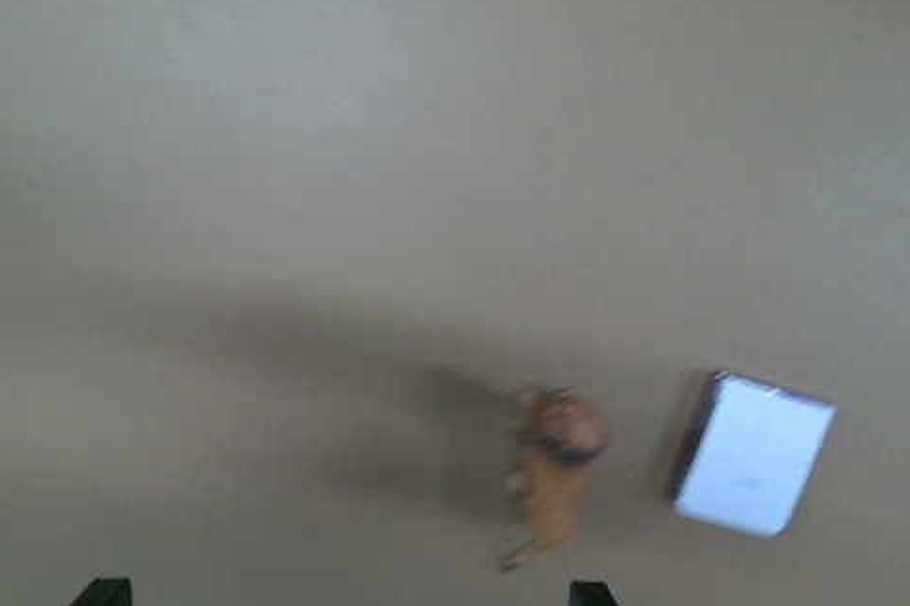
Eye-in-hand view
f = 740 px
> If this photo were rotated 180 degrees, which side would the phone be on, right or left?
Left
> Would the phone mostly fit inside a crop of the image's right half?
Yes
